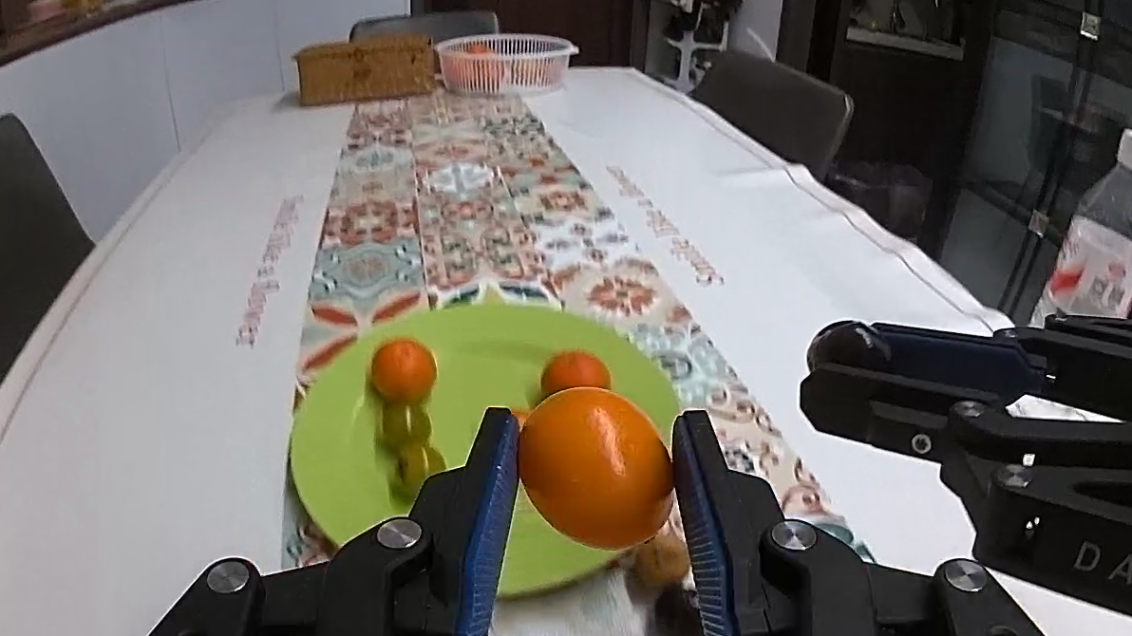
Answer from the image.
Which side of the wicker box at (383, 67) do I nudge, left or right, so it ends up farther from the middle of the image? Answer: Right.
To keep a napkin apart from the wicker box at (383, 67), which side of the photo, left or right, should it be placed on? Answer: Right.
